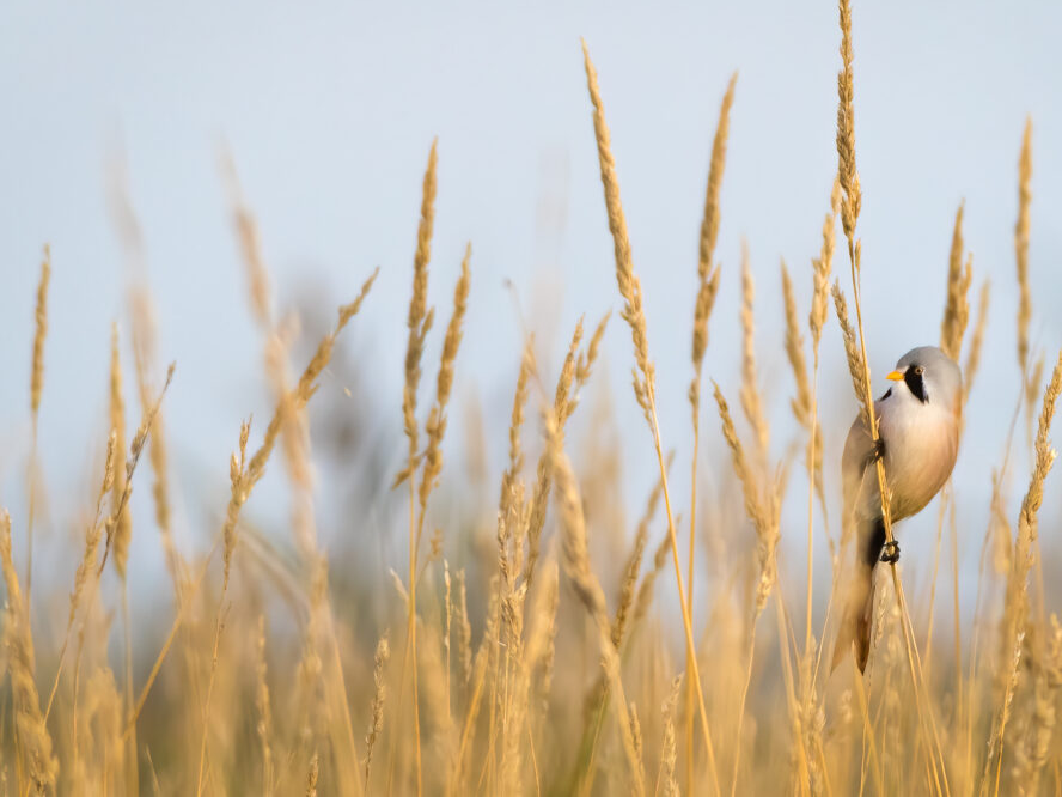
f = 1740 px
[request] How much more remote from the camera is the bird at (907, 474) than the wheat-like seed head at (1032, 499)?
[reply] About 16.8 centimetres further away.
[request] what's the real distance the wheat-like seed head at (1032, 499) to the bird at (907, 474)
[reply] approx 16.9 centimetres
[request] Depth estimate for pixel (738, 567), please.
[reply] Close to 78.6 centimetres.
